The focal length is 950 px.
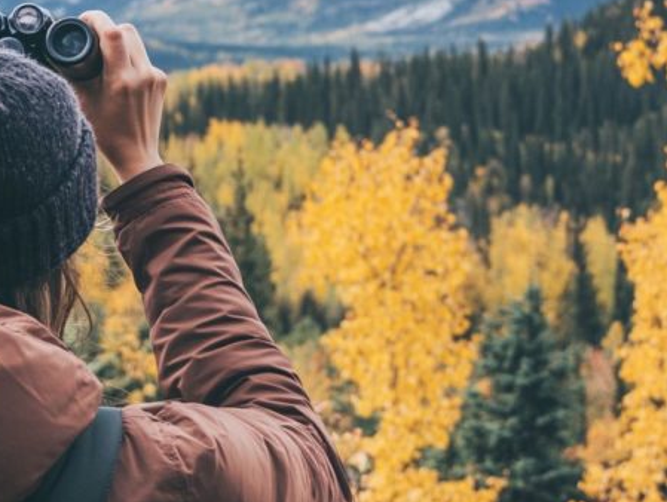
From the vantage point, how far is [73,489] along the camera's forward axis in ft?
4.67

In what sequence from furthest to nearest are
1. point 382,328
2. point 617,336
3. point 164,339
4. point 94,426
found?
point 617,336 → point 382,328 → point 164,339 → point 94,426

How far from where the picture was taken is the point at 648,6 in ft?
27.0

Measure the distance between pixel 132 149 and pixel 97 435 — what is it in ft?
2.12

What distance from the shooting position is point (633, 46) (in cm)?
812

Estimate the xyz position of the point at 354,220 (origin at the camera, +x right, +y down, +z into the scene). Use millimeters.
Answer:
(310, -450, 13913)

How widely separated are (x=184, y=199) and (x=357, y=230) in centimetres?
1220

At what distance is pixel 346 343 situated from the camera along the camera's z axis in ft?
46.3

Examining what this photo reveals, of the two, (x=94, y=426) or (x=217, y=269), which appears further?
(x=217, y=269)

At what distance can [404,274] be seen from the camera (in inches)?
551

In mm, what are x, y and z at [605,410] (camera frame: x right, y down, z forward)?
(15187, 8906, 52717)

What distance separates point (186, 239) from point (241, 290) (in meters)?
0.15

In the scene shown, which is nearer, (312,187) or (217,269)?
(217,269)

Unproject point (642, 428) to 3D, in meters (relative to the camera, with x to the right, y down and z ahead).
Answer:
(3.21, 1.84, 9.80)

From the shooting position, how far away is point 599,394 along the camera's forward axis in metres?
54.8

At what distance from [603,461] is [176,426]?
41.3 m

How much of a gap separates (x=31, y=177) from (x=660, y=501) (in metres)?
9.45

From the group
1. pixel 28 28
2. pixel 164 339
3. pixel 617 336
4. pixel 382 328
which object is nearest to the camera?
pixel 164 339

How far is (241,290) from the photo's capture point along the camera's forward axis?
6.07 feet

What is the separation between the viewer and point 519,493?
25025mm

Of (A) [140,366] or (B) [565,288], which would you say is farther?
(B) [565,288]

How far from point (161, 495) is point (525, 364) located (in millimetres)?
24399

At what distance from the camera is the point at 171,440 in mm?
1515
